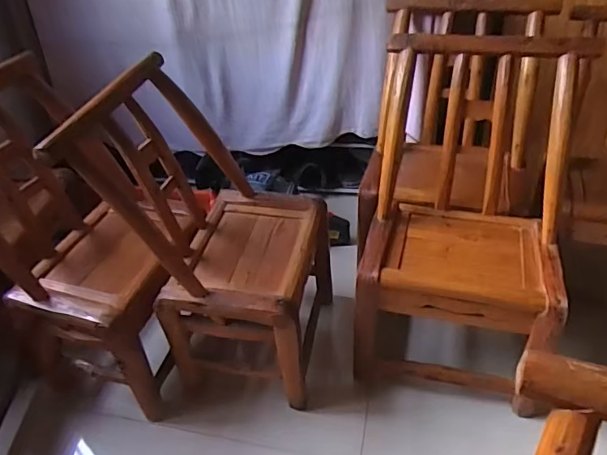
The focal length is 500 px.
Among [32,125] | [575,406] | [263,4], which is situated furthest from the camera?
[263,4]

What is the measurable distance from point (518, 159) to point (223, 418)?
889 millimetres

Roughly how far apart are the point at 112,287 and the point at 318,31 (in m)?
0.840

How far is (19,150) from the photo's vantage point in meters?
1.042

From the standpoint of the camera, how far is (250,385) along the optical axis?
1.123 m

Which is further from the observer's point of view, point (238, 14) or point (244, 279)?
point (238, 14)

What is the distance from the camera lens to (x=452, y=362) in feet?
3.808

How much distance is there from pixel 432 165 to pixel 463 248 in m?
0.289

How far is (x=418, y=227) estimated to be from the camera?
105.9cm

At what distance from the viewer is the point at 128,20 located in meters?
1.428

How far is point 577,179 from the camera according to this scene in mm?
1174

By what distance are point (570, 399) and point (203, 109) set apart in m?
1.338

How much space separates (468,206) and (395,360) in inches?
14.92

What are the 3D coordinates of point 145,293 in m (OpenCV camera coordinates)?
(-0.310, 0.129, 0.969)

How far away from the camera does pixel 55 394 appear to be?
44.40 inches

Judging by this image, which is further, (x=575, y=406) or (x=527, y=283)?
(x=527, y=283)

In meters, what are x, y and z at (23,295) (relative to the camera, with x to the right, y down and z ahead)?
(-0.552, 0.133, 0.966)

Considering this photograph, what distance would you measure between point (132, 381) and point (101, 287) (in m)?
0.203

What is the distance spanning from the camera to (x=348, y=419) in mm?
1039

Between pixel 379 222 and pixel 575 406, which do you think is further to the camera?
pixel 379 222

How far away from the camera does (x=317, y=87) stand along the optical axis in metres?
1.428

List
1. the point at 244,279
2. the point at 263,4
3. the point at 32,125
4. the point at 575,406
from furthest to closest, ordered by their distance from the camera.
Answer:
the point at 263,4
the point at 32,125
the point at 244,279
the point at 575,406

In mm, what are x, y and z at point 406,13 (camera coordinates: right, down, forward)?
(248, -517, 1207)
